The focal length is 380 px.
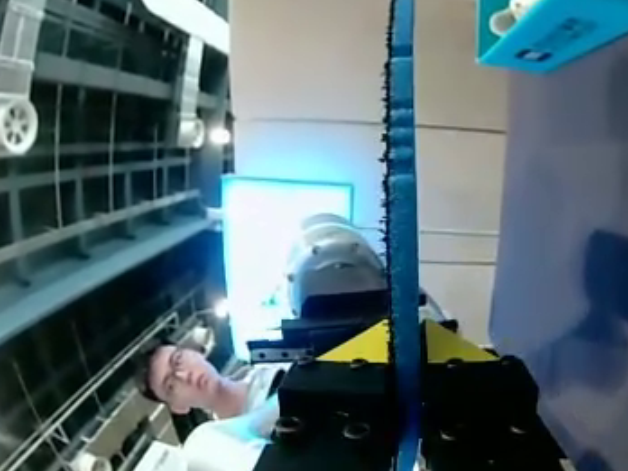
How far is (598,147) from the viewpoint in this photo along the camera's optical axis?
41.4 cm

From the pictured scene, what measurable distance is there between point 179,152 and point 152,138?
0.820 m

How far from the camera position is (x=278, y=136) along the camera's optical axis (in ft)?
6.528

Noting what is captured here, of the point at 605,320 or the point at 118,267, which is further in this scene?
the point at 118,267

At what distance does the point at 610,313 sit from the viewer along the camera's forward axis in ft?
1.245

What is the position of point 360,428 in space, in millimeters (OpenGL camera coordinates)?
(7, -41, -72)

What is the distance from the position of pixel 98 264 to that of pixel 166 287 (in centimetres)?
187.9

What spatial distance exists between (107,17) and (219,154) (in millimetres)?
3333

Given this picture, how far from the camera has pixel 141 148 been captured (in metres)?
5.652

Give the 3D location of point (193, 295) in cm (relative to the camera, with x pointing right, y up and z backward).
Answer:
(-238.9, -119.3, -719.3)

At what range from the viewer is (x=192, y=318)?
714.5cm

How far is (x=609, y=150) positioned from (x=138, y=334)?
6571 mm

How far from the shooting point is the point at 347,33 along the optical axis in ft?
5.176

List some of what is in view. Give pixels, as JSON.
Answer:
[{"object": "insole", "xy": [399, 192]}]

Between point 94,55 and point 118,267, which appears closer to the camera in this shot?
point 94,55

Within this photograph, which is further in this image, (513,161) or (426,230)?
(426,230)

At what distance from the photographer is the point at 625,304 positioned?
0.346 meters

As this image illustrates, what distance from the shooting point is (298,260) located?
347 mm
